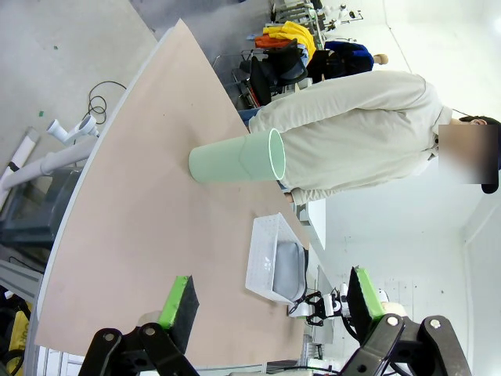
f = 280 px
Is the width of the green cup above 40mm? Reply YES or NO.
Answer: YES
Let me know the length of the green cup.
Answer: 174mm
